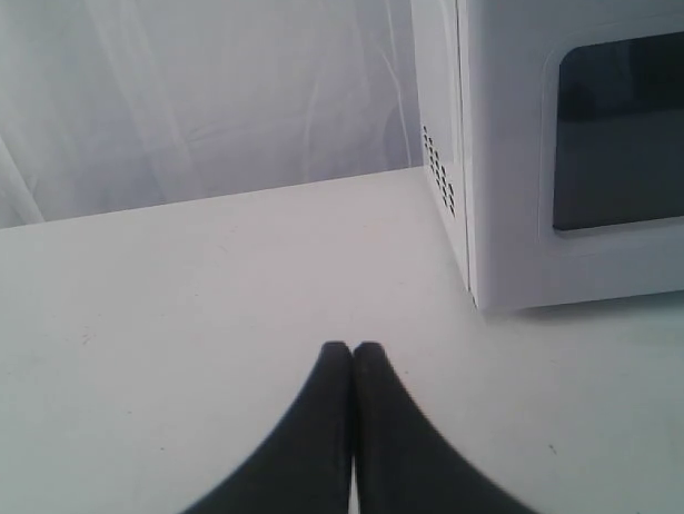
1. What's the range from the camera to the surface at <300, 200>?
Roughly 22.5in.
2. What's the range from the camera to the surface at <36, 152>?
Roughly 26.1in.
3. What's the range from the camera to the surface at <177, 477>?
Roughly 13.8in.
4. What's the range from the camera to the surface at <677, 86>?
Roughly 10.1in.
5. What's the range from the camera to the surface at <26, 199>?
Roughly 28.1in.
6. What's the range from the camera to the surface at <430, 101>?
Roughly 15.7in.
